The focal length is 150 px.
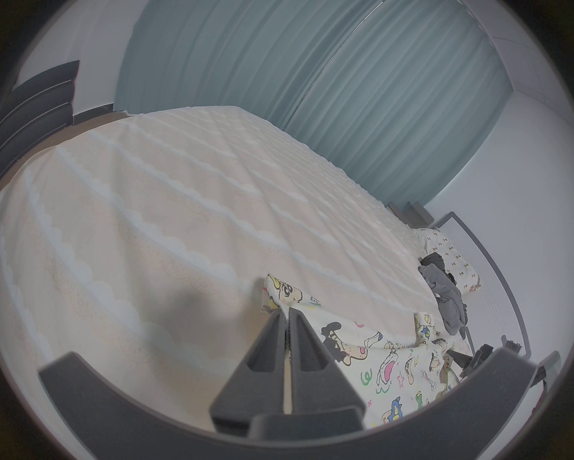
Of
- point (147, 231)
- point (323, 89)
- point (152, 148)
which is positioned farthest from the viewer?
point (323, 89)

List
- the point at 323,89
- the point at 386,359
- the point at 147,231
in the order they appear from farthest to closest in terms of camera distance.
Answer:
1. the point at 323,89
2. the point at 386,359
3. the point at 147,231

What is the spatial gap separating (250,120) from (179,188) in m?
0.657

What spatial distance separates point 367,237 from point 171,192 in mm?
452

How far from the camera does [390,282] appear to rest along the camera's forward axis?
321 mm

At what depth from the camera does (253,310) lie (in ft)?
0.430

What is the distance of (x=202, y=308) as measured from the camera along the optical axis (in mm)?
110

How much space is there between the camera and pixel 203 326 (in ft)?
0.334

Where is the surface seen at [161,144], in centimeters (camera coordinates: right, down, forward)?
(-22.4, -15.4, 21.0)

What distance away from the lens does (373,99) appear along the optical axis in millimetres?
815

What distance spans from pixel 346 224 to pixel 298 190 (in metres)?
0.150

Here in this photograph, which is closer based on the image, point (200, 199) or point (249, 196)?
point (200, 199)

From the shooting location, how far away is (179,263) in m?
0.122

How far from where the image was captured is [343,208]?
453 mm

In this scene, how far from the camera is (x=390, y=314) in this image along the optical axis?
23.8cm

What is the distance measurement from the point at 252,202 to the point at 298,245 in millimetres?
95

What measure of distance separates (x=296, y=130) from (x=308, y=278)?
1142 millimetres

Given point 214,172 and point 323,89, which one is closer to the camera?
point 214,172

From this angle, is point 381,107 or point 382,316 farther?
point 381,107

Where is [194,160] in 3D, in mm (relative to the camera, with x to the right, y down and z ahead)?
(-156, -119, 229)

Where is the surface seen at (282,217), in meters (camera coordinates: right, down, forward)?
(-0.005, -0.019, 0.252)

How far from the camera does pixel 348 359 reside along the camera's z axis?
0.125 metres

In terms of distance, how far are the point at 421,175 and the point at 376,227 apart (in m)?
1.321
